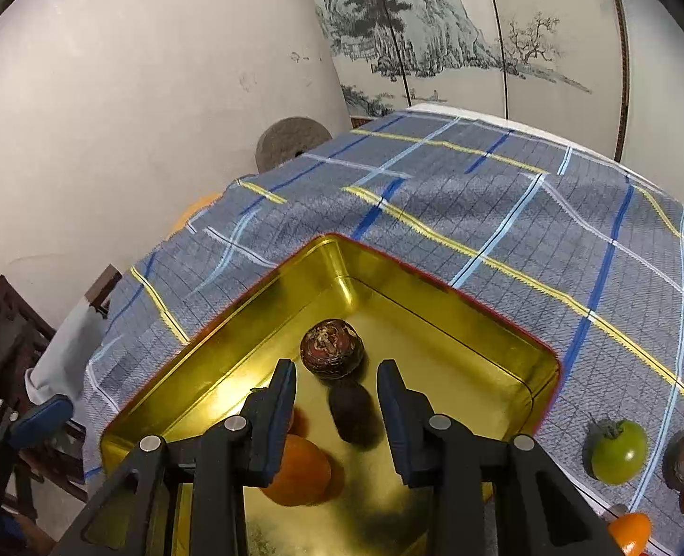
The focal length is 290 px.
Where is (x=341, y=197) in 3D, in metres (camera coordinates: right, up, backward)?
(0.000, 0.074, -0.257)

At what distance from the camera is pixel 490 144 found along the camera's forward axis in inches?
13.57

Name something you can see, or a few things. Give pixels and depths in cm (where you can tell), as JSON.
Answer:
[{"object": "gold tin tray", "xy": [435, 285], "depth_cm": 15.1}, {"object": "blurred dark brown fruit", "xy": [353, 414], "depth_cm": 15.4}, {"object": "green tomato", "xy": [618, 452]}, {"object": "checked tablecloth", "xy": [501, 195], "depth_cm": 22.5}]

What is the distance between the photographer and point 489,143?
349 mm

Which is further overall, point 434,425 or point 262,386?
point 262,386

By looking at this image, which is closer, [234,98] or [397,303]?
[397,303]

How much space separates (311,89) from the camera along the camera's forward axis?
1.41 m

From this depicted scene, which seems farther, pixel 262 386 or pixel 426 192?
pixel 426 192

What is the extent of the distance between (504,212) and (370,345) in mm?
171

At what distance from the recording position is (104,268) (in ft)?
4.06

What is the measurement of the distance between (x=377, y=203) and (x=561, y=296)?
17.3 centimetres

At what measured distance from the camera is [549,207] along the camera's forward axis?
21.5 cm

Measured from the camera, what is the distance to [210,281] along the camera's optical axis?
0.28 m

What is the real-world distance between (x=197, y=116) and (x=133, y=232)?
704 millimetres

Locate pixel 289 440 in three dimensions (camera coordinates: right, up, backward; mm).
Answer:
(-26, -83, -129)

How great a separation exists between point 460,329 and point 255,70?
162.0 cm

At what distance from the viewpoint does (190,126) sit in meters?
1.18

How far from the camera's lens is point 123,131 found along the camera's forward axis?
0.98m
